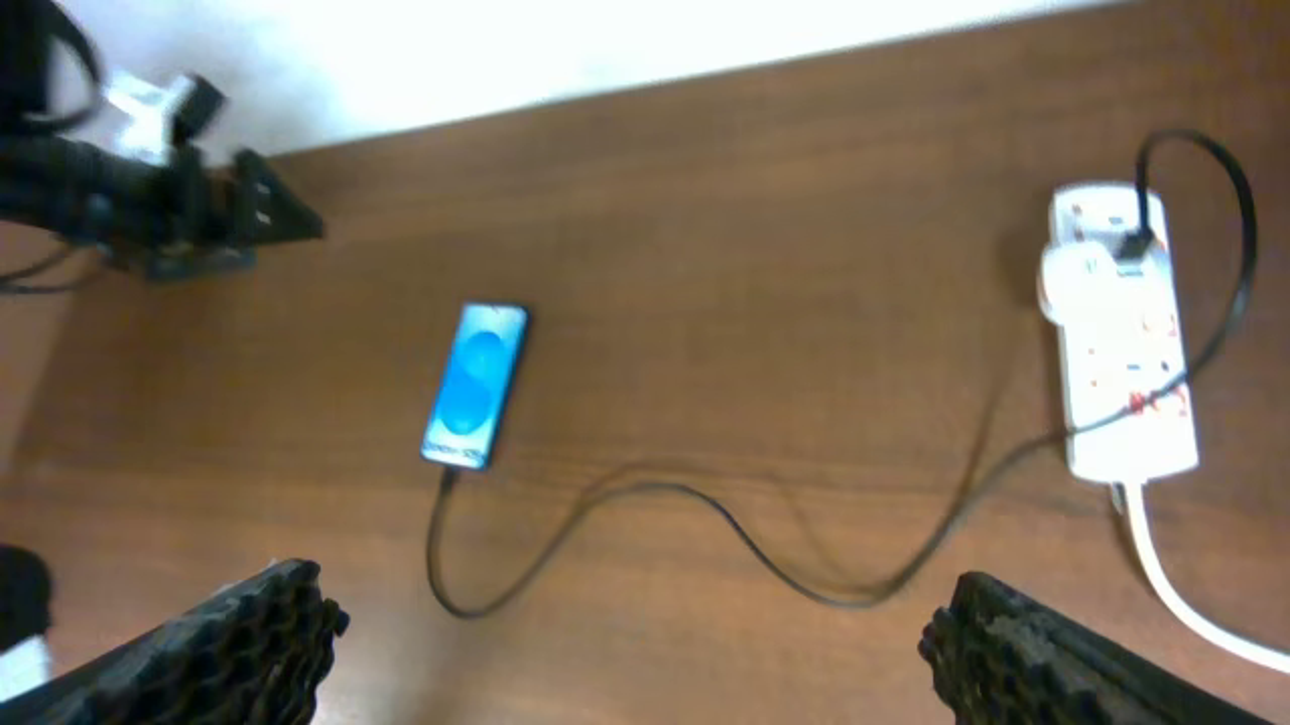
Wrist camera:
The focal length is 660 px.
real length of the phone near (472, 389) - 15.7 centimeters.
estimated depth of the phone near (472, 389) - 61.3 centimeters.
